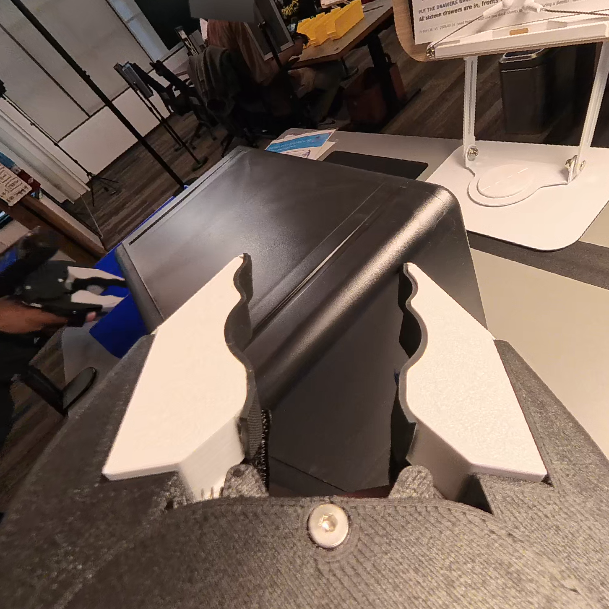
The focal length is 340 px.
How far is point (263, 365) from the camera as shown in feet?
0.48

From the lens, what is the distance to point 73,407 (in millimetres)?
613

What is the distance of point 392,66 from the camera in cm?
243.6

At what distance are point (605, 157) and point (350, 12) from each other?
2.50 metres

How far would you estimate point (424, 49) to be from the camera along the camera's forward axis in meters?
0.40

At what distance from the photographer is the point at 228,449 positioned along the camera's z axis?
0.233 feet

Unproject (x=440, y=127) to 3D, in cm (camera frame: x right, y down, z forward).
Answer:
(90.9, -117.5, 211.6)

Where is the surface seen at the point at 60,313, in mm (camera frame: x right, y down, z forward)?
(-347, 11, 518)

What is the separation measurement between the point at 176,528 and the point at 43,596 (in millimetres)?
18

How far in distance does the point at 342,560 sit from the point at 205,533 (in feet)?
0.07

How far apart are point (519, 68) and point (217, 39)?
1732 millimetres

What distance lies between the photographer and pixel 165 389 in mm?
79

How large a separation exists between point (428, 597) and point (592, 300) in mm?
350

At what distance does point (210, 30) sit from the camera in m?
2.08

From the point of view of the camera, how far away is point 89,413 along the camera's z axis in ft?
0.24

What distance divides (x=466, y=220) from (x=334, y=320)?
13.62 inches

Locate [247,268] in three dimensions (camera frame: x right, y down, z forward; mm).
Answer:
(-20, -14, 127)

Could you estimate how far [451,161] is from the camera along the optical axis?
0.49 m
